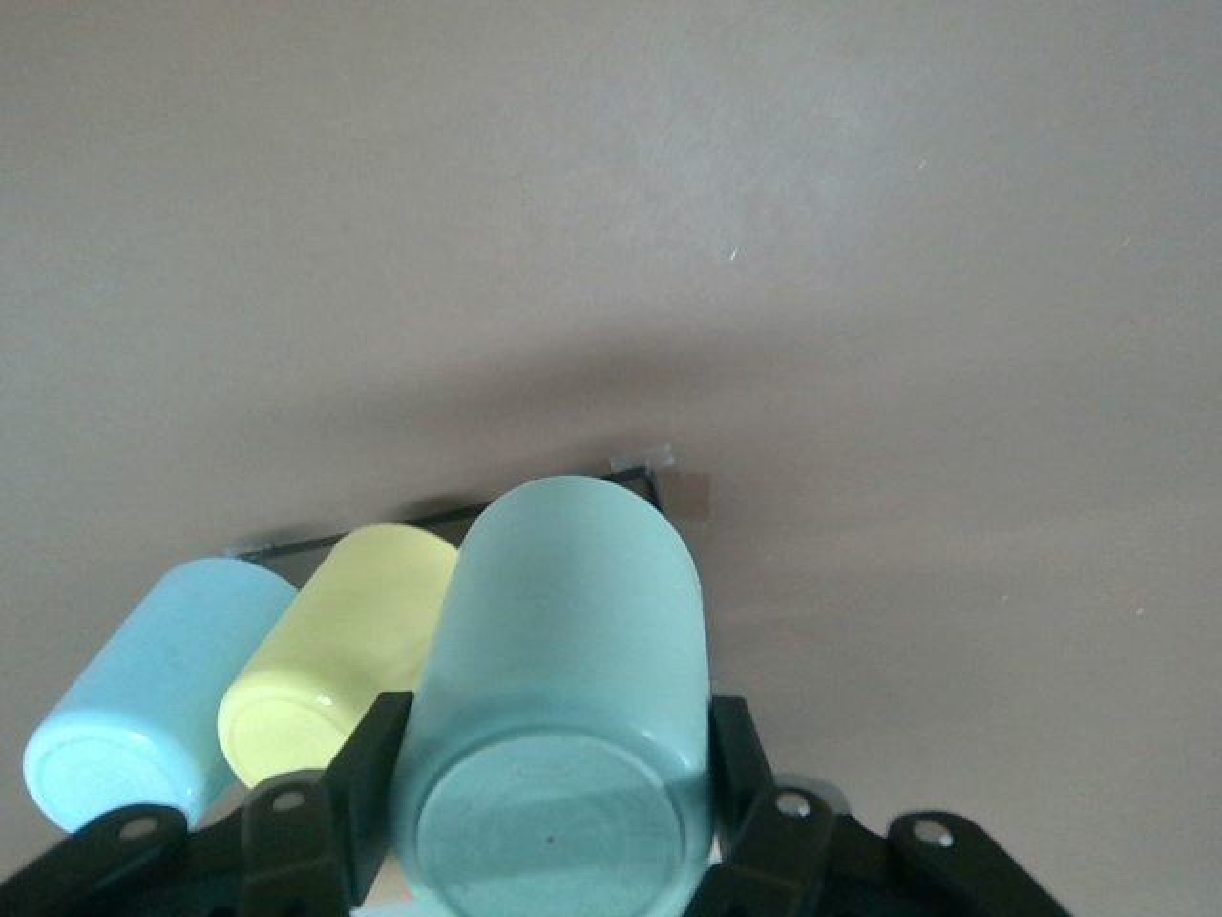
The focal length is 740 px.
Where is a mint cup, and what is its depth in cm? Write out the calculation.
Position in the image: (554, 633)
Opposite edges: (415, 696), (709, 696)
Apparent size = 709 − 415 = 294 px
Real size ≈ 5.7 cm
Distance = focal length × real size / apparent size = 740 × 5.7 / 294 = 14.3 cm
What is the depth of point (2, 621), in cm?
39.9
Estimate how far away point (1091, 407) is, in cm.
34.6
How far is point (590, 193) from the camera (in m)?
0.331
